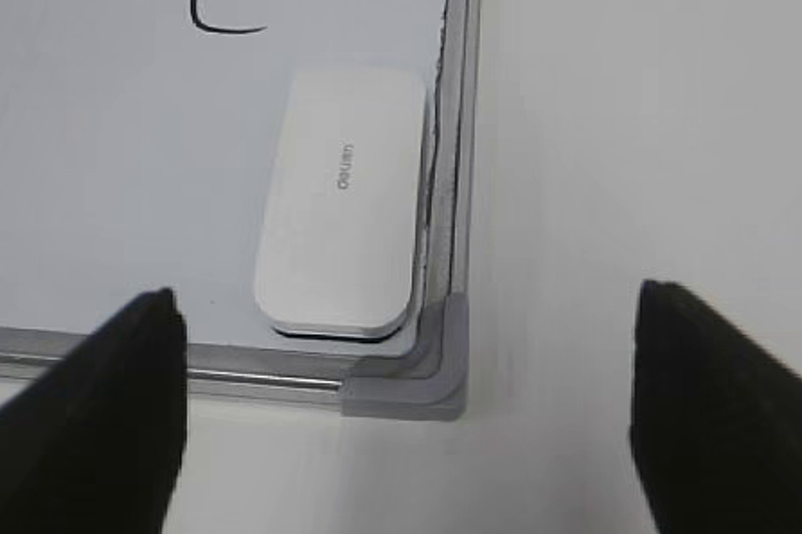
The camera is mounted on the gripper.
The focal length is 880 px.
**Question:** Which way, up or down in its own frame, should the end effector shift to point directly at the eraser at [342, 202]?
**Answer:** down

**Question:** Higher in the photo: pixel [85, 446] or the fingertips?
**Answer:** the fingertips

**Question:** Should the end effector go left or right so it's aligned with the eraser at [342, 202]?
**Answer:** left

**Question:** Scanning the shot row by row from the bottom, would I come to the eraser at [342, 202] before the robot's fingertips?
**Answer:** no

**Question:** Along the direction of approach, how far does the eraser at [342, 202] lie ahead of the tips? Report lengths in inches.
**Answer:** around 8.8 in

